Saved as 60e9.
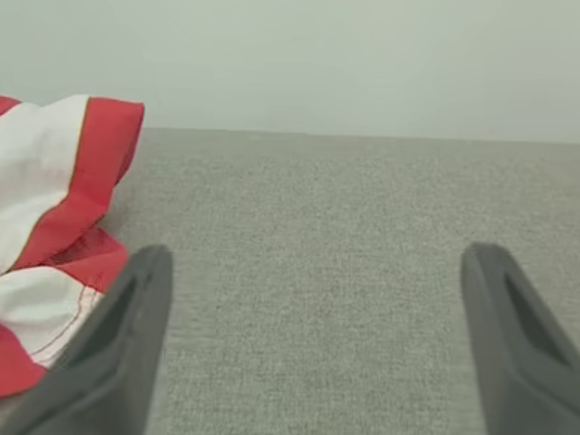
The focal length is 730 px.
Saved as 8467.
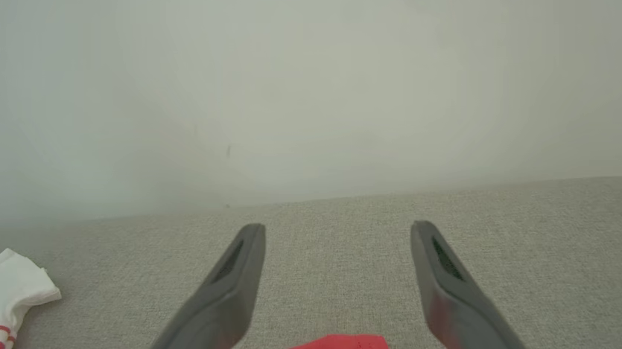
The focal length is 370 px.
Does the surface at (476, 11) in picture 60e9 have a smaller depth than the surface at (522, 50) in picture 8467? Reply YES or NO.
NO
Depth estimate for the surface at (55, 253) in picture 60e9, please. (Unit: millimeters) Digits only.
313
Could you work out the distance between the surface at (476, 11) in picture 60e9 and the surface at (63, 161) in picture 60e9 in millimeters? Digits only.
410
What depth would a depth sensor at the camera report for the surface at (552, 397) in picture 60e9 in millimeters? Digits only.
82
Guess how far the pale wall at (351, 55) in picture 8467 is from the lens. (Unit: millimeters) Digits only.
422
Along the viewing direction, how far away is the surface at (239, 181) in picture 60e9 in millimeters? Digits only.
407
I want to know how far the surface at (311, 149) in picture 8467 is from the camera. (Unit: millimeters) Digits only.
479
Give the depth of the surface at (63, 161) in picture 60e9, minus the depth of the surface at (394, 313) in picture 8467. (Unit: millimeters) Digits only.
99
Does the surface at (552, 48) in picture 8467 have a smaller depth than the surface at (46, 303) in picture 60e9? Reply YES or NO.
NO
